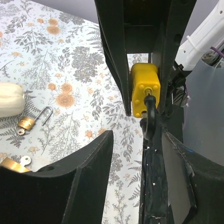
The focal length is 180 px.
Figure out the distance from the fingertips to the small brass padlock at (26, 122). 387 millimetres
